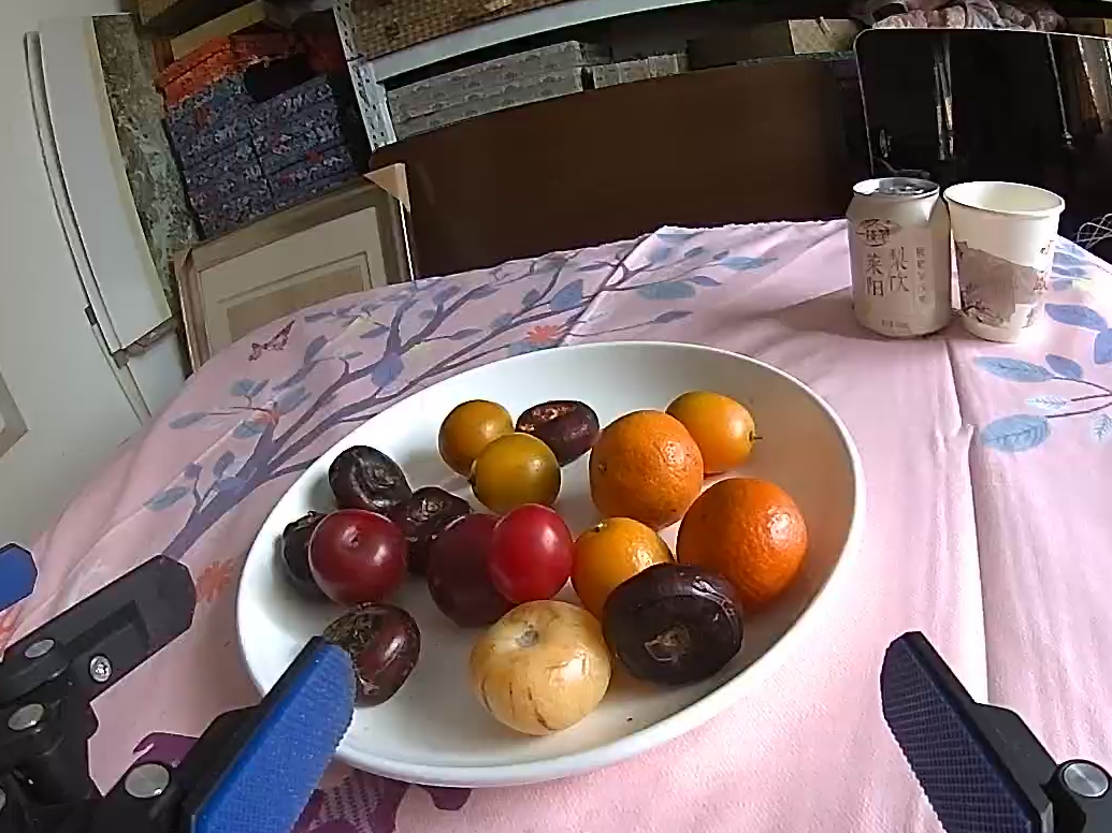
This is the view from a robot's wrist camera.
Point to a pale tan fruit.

(542, 667)

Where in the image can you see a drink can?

(898, 257)

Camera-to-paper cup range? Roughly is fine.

Around 31 cm

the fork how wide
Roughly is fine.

Not in view

